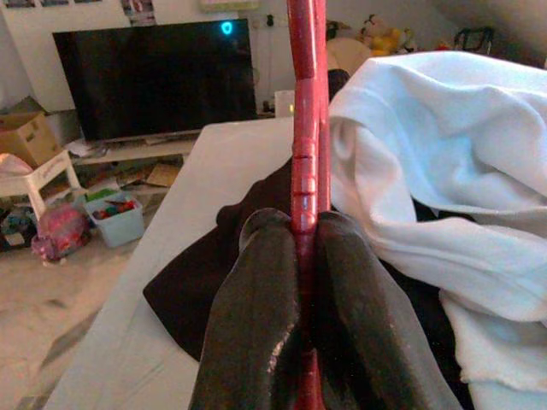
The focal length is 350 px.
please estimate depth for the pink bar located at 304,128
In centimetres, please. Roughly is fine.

9 centimetres

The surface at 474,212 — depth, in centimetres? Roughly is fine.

22 centimetres

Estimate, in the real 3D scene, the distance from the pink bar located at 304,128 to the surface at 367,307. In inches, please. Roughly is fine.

2 inches

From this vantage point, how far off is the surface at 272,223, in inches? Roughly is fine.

3 inches

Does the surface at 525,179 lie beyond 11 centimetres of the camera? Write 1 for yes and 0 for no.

1

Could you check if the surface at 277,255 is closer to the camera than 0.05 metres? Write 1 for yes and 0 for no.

0

